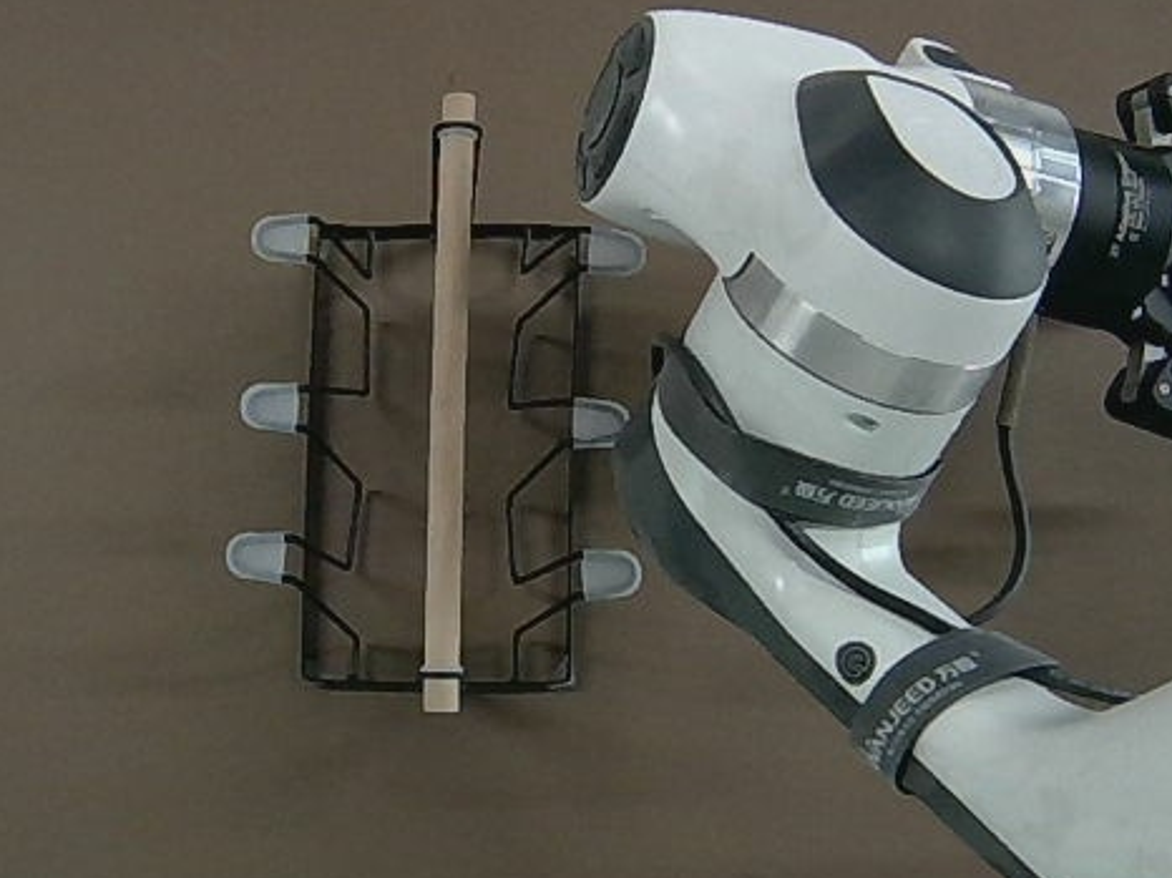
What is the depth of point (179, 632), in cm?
84.6
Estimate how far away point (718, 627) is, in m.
0.851
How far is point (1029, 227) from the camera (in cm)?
53.8
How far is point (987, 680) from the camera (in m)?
0.537
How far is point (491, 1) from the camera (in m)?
0.883
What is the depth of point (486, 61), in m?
0.883
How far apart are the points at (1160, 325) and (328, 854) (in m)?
0.447
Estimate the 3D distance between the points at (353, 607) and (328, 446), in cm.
8.0
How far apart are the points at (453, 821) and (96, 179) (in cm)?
36.8
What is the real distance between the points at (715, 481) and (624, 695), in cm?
28.8
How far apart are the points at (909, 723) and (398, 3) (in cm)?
50.3
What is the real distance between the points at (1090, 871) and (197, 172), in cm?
56.8
